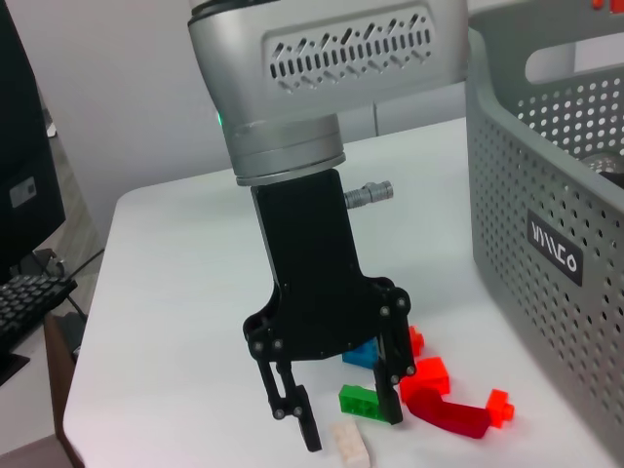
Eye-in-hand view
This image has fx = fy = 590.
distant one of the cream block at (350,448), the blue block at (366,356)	blue block
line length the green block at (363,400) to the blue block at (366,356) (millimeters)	47
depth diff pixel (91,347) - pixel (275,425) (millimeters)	100
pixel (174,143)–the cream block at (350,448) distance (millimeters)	513
